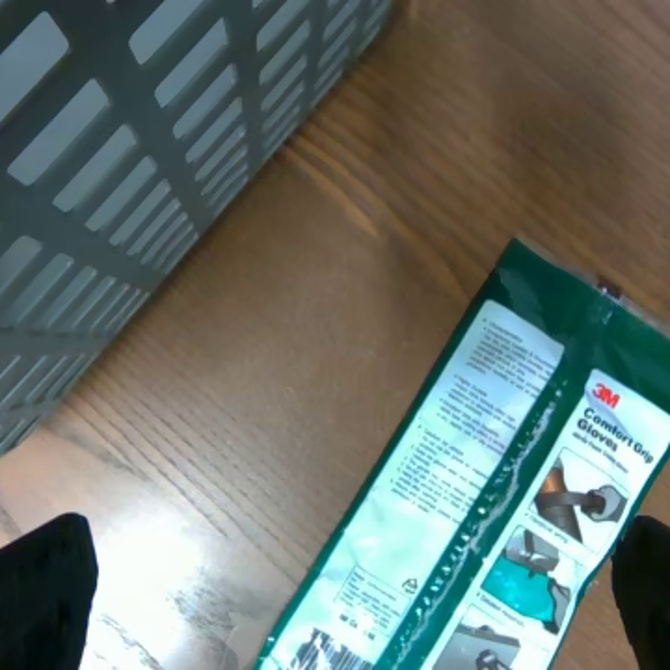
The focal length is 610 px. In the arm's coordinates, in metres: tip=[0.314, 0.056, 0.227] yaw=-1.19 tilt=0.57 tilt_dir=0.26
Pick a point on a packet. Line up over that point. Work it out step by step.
Packet: at (542, 427)
Where the gripper would land: (313, 446)
Gap right in the picture: about 0.123 m
Gap up in the picture: about 0.011 m
Picture right, in the arm's axes = (cos(yaw), sin(yaw)) = (cos(-1.19), sin(-1.19)) = (0.372, -0.928)
Picture up, in the arm's axes = (-sin(yaw), cos(yaw)) = (0.928, 0.372)
Move = gap right * picture right + gap up * picture up = 0.123 * (0.372, -0.928) + 0.011 * (0.928, 0.372) = (0.056, -0.110) m
Target = tip + move = (0.314, 0.056) + (0.056, -0.110) = (0.370, -0.054) m
Length of the move = sqrt(0.056^2 + (-0.110)^2) = 0.123 m
Already lined up (within 0.02 m)? 0.123 >= 0.02, so no
